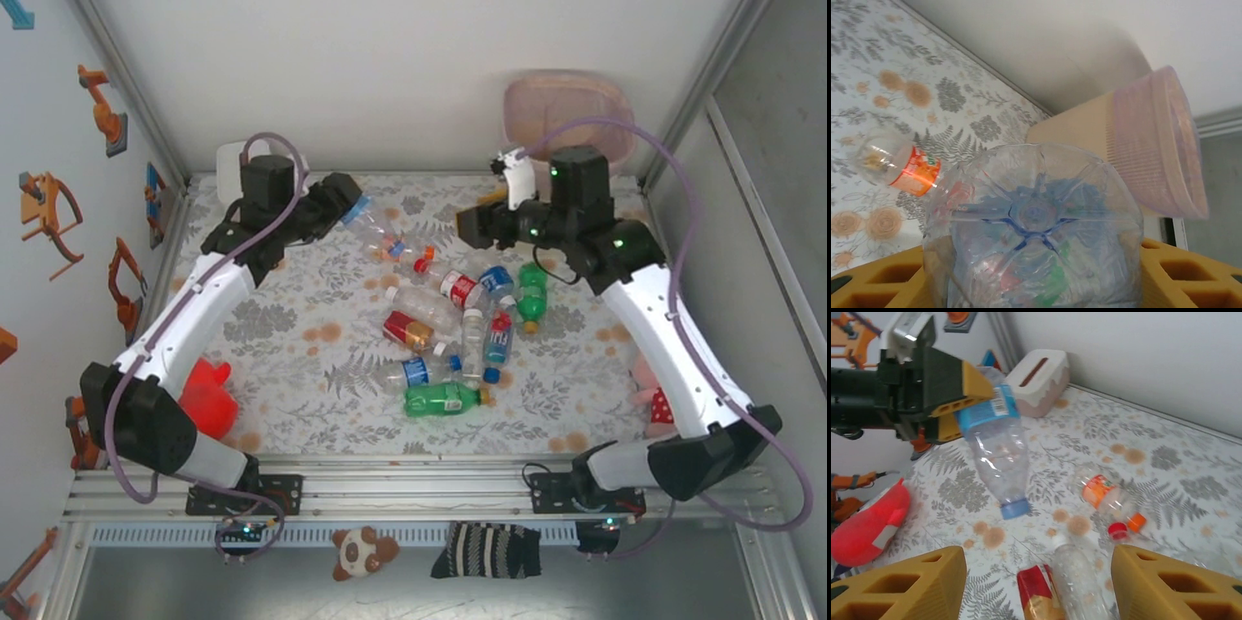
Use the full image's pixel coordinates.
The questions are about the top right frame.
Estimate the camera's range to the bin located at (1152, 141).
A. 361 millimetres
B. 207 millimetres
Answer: A
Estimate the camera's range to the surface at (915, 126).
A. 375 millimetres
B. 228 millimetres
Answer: A
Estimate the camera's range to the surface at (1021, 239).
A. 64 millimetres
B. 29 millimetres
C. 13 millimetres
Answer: A
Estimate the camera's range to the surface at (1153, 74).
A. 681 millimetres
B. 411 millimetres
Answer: B
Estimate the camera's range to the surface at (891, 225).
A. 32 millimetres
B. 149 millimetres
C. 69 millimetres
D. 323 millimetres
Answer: D
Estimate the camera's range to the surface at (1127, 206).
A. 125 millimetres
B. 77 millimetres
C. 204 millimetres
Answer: B
